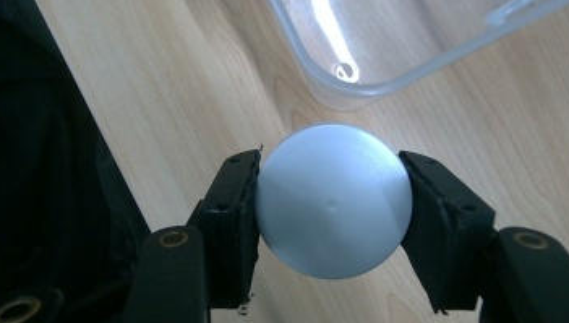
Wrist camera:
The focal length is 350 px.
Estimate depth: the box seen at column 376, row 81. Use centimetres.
24.8

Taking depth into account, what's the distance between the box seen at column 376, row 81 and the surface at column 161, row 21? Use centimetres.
16.4

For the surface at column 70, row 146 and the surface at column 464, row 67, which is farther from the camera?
surface at column 70, row 146

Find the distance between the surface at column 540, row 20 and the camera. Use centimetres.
23.8

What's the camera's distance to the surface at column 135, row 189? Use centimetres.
26.3

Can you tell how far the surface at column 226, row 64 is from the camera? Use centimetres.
25.7

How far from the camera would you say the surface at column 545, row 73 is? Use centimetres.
23.9

